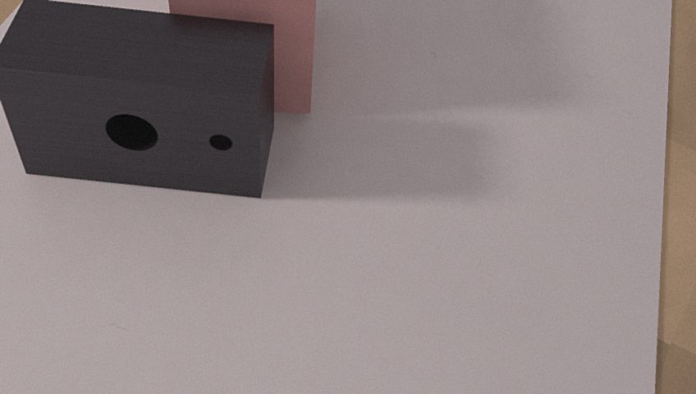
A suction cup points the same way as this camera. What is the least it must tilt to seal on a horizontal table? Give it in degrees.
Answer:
40°
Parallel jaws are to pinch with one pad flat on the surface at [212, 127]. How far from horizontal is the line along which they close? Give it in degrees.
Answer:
0°
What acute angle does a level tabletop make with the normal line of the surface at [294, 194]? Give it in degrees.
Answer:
90°
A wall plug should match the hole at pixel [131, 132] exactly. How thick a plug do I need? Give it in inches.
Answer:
0.7 inches
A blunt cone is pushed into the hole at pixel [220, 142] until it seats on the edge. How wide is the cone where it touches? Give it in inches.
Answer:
0.3 inches
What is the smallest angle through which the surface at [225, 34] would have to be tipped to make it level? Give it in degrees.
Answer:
0°
